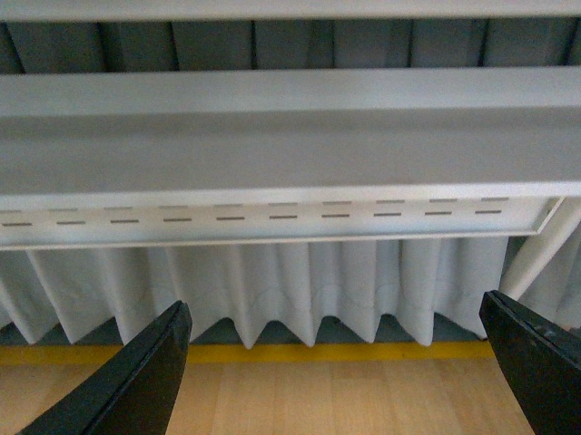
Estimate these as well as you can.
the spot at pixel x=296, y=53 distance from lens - 581 mm
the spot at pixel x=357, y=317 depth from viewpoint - 776 mm
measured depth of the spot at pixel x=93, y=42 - 554 mm
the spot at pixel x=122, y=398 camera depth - 67 mm
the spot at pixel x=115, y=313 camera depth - 754 mm
